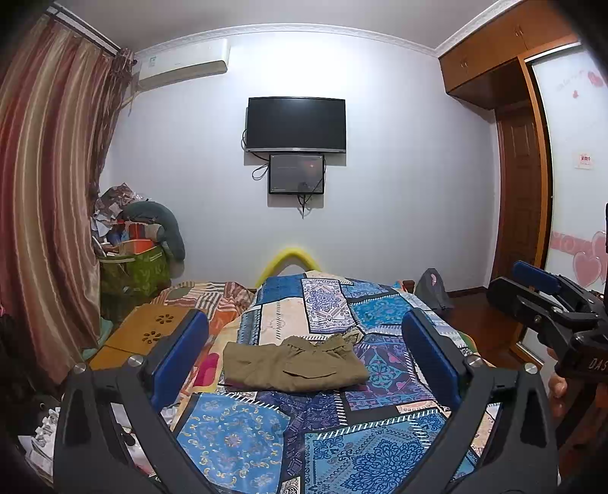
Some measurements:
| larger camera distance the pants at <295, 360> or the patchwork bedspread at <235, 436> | The pants. |
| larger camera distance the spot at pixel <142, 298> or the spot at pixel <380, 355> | The spot at pixel <142, 298>. |
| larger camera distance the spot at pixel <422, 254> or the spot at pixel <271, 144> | The spot at pixel <422, 254>. |
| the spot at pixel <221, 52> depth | 1.3 m. |
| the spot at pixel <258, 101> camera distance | 1.5 m. |
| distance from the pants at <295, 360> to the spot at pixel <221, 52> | 2.0 m. |
